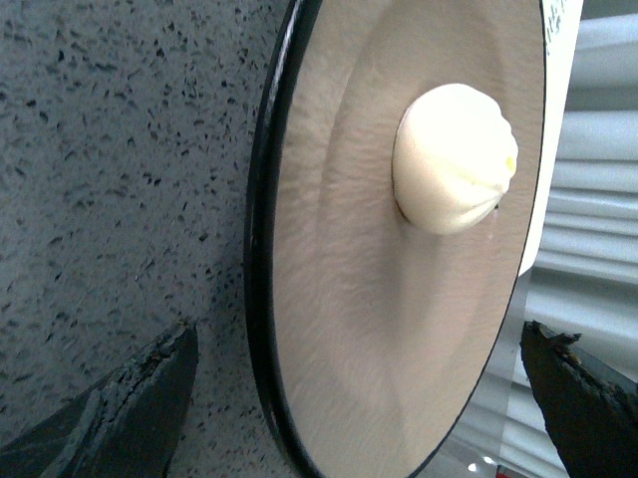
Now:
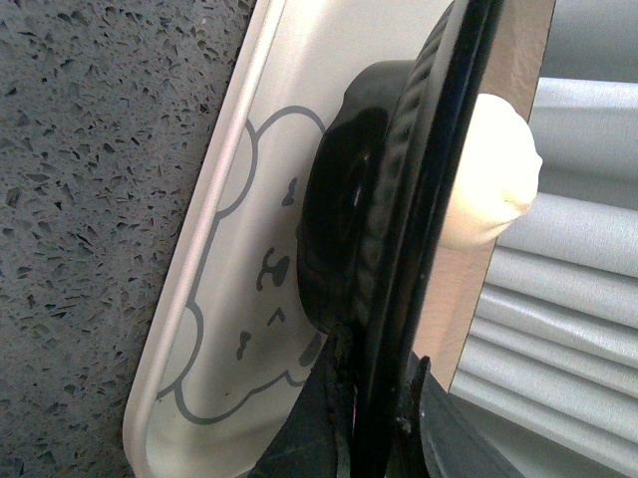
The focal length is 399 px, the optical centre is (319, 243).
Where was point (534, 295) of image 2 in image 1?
[611, 189]
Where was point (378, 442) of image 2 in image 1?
on the gripper
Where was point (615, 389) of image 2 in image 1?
out of view
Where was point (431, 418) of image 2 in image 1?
on the gripper
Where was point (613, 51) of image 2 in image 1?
out of view
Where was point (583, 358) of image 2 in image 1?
out of view
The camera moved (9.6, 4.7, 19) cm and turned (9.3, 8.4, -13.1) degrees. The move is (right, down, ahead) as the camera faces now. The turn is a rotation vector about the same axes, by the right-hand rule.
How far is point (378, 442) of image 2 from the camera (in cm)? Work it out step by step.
Same point in image 1: it moves with the camera, so can't triangulate
Depth ≈ 6.9 cm
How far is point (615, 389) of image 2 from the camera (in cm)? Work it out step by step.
Same point in image 1: out of view, so can't triangulate
Depth ≈ 30.3 cm
